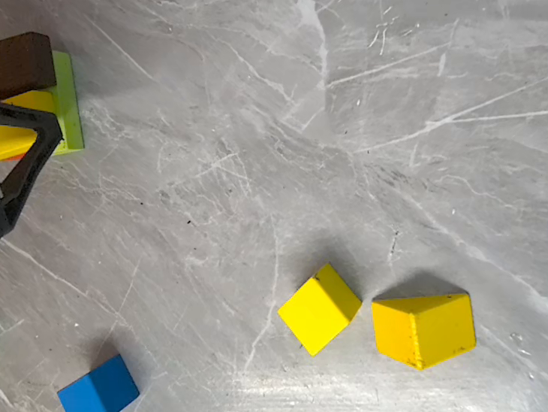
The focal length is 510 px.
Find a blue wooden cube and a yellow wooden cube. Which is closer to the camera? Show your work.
Blue wooden cube: at (102, 391), depth ≈ 31.6 cm
Yellow wooden cube: at (322, 307), depth ≈ 26.6 cm
Comparison: 26.6 < 31.6
Closer to the camera: yellow wooden cube
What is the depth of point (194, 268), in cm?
32.0
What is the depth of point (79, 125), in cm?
33.5
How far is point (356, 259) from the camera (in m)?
0.290
